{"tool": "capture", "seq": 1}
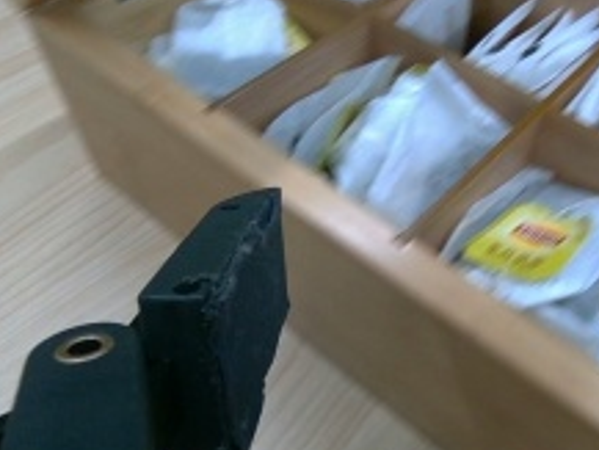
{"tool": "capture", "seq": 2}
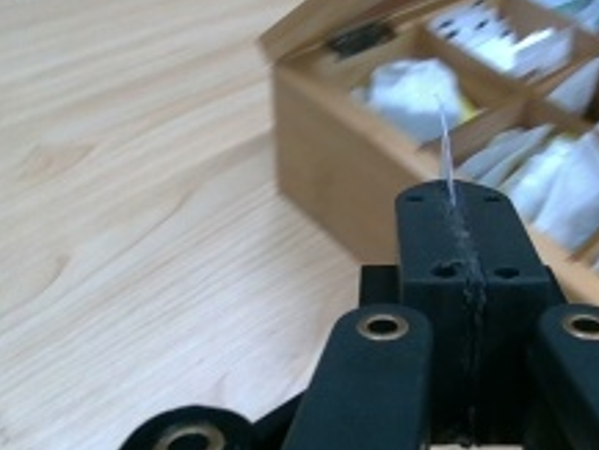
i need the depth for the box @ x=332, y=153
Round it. Roughly 26 centimeters.
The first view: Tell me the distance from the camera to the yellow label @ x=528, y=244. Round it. Roughly 15 centimeters.
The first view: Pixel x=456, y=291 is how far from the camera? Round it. Roughly 13 centimeters.
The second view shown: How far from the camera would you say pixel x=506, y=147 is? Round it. Roughly 23 centimeters.
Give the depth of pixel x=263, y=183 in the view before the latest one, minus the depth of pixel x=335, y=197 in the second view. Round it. -11 centimeters.
